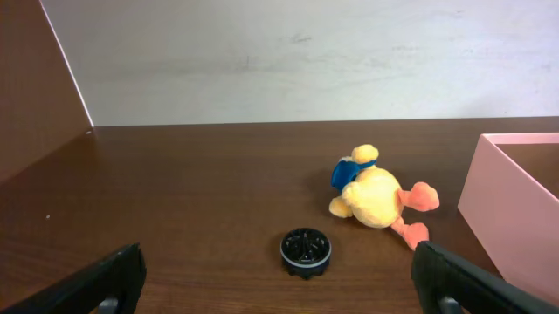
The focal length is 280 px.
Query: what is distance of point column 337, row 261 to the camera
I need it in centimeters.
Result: 30 cm.
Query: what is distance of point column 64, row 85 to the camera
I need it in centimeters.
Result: 61 cm.
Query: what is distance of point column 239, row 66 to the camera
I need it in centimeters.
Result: 58 cm.
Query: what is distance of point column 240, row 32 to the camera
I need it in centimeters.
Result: 54 cm.
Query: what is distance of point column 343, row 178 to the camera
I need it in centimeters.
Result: 35 cm.
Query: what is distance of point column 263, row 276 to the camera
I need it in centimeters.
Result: 29 cm.
